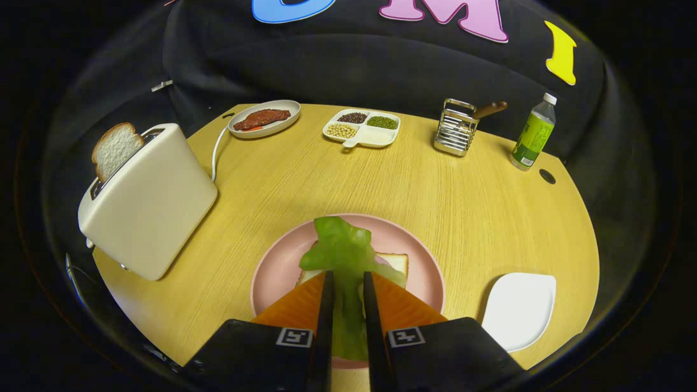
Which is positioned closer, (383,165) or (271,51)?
(383,165)

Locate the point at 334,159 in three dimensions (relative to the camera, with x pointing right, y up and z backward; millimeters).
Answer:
(-25, 76, -370)

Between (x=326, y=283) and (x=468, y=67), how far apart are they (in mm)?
630

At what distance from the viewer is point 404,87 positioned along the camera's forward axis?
49.7cm

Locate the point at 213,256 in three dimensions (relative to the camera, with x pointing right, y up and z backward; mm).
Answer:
(-180, -93, -226)

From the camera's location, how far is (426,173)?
340mm

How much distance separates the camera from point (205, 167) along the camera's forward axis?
36.9cm

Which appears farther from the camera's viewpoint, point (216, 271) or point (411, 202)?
point (411, 202)

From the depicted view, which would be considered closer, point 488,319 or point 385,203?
point 488,319

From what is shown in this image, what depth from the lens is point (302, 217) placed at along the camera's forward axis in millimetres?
277

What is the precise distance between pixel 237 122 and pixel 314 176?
362mm

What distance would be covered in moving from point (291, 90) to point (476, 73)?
564 mm

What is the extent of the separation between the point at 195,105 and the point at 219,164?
0.627 metres

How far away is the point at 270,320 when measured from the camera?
7.9 centimetres

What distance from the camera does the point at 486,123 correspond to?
1.661ft

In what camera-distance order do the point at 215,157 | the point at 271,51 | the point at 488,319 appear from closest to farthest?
the point at 488,319
the point at 215,157
the point at 271,51

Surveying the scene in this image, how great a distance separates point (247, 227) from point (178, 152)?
15.4cm

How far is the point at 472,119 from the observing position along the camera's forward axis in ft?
0.999

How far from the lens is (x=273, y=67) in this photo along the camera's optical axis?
51.9cm

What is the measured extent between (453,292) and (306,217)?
0.216 metres

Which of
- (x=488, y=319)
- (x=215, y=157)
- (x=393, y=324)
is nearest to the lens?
(x=393, y=324)

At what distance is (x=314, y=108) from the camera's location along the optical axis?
0.559 meters

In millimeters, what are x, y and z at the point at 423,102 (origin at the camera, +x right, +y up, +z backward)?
(214, 309, -519)
